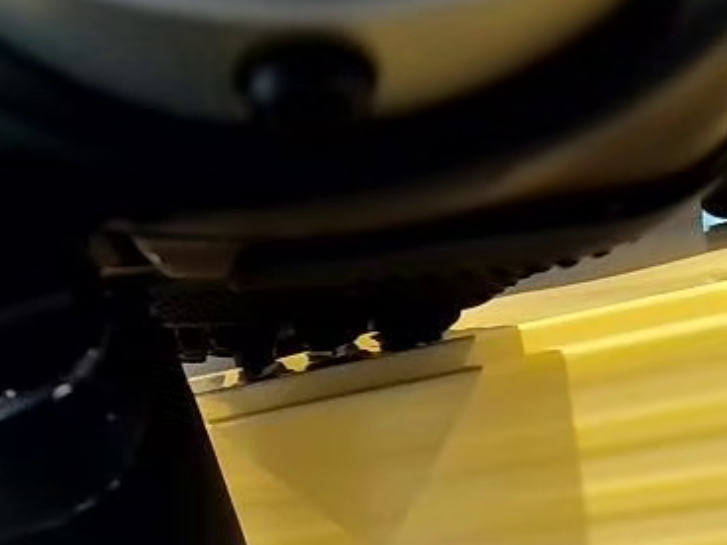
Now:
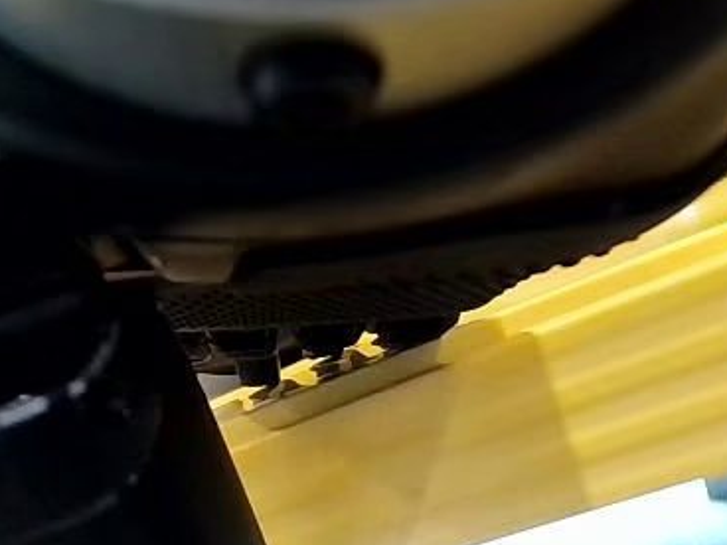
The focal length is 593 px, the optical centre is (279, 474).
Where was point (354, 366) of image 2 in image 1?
[349, 357]
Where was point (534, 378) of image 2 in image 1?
[555, 403]
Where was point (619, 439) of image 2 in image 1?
[638, 492]
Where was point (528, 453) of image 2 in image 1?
[531, 489]
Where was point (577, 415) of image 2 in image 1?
[596, 456]
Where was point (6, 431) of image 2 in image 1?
on the gripper
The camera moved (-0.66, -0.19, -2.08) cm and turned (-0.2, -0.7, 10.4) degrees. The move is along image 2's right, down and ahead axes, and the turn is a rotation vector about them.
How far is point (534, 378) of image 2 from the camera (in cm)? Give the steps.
Match in image 1: (555, 403)
Lens distortion: small
Without the rotation = (555, 403) rotated by (0.2, 0.7, -10.4) degrees = (546, 351)
Shift in y = 351 − 378 = -27 px
Pixels from centre = 351 − 474 = -123 px
Depth = (focal length × move down − pixels from centre × move ahead) / shift = (593 × (-0.19) − (-123) × (-2.08)) / (-27) = (-112.67 − 255.84) / (-27) = -368.51 / (-27) = 13.6 cm
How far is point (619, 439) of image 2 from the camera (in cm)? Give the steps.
Match in image 1: (638, 492)
Lens distortion: small
Without the rotation = (638, 492) rotated by (0.2, 0.7, -10.4) degrees = (645, 424)
Shift in x = 645 − 619 = 26 px
Pixels from centre = 645 − 279 = 366 px
Depth = (focal length × move right − pixels from centre × move ahead) / shift = (593 × (-0.66) − 366 × (-2.08)) / 26 = (-391.38 − (-761.28)) / 26 = 369.9 / 26 = 14.2 cm
